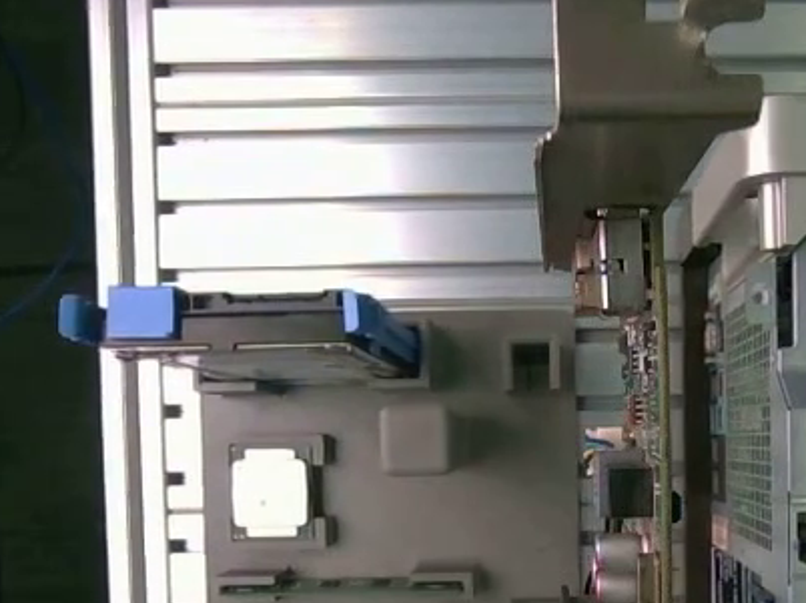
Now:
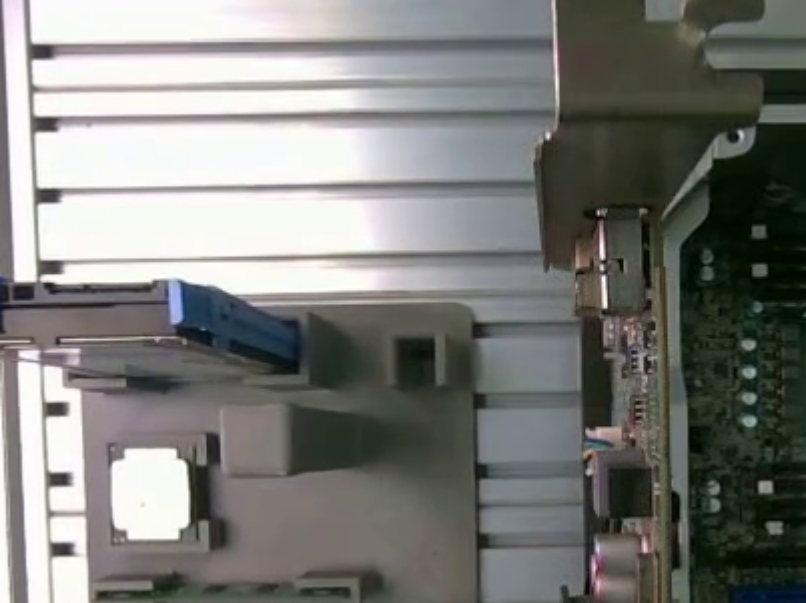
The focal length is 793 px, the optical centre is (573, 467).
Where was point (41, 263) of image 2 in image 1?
[160, 271]
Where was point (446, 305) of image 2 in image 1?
[555, 312]
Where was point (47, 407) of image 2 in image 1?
[165, 409]
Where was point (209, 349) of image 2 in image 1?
[364, 355]
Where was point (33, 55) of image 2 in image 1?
[155, 73]
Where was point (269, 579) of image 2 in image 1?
[381, 575]
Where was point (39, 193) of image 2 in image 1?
[159, 205]
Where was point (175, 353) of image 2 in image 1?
[328, 358]
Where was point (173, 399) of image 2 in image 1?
[289, 402]
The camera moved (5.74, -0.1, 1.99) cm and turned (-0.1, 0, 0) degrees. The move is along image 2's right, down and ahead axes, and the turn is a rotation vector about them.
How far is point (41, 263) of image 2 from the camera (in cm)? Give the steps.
Match in image 1: (160, 271)
Lens distortion: too large to triangulate
Estimated depth: about 44.4 cm
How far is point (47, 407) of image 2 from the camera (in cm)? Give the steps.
Match in image 1: (165, 409)
Lens distortion: small
Corrected for the turn = (165, 409) rotated by (0.1, 0, 0) degrees = (165, 408)
Parallax in x = 165 - 47 = 118 px
Pixels from centre = 165 - 573 = -408 px
Depth = (focal length * move right - pixels from centre * move ahead) / parallax = (793 * 5.74 - (-408) * 1.99) / 118 = (4551.82 - (-811.92)) / 118 = 5363.74 / 118 = 45.5 cm
